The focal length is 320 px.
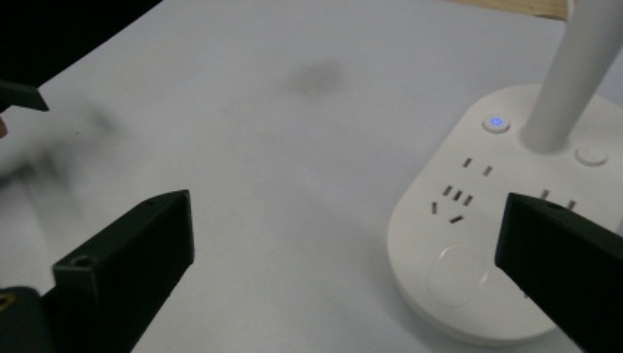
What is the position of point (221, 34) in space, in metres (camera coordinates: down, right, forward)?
(-0.193, -0.123, 0.435)

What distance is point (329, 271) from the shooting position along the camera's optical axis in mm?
216

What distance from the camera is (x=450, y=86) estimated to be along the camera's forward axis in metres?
0.273

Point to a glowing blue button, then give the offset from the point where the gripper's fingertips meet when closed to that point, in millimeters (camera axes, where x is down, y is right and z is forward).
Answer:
(495,124), offset (-40, 111, 93)

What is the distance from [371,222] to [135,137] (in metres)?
0.287

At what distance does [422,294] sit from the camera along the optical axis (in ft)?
0.540

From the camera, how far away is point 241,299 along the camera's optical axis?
0.223 meters

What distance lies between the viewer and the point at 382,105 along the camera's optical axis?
0.283 m

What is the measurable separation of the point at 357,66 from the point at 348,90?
3.3 cm

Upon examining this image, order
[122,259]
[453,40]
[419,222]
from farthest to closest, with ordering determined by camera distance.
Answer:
[453,40]
[419,222]
[122,259]

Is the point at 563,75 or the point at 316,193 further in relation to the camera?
the point at 316,193

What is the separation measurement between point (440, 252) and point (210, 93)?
30.0 cm

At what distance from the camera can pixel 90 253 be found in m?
0.061

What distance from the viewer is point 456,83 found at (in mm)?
273

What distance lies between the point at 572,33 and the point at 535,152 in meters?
0.075

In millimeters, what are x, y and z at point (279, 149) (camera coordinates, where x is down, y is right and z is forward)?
(-24, -28, 289)

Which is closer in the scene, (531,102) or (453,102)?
(531,102)

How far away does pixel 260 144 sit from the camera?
29.9cm
